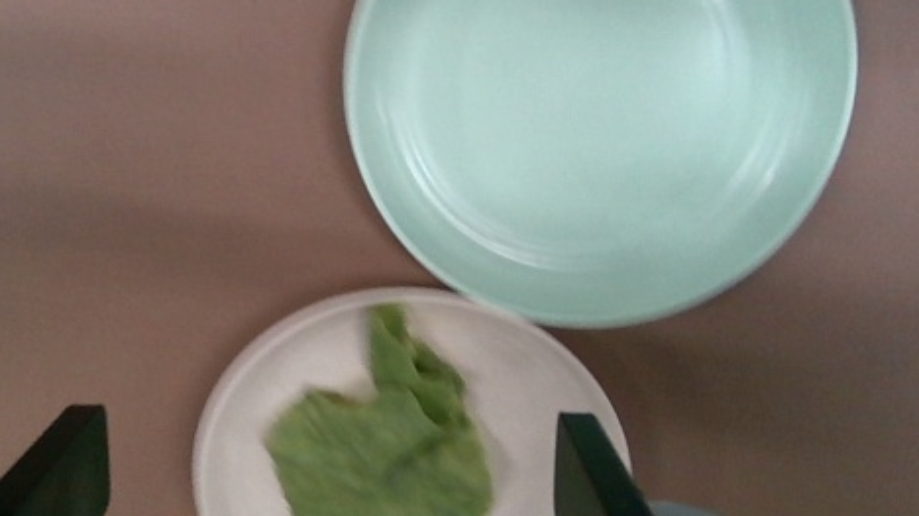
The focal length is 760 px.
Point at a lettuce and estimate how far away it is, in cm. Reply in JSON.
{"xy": [383, 458], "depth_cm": 34.6}
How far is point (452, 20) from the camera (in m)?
0.31
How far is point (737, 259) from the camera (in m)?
0.32
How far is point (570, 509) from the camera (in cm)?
13.7
